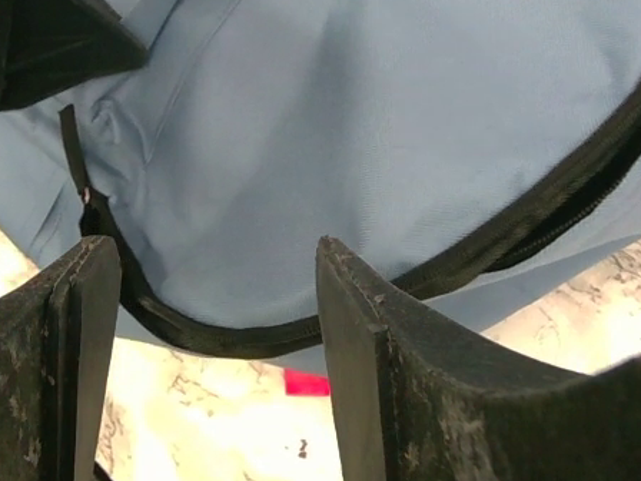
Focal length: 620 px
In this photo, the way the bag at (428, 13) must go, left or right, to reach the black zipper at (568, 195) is right.
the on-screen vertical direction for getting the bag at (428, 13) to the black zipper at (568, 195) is down
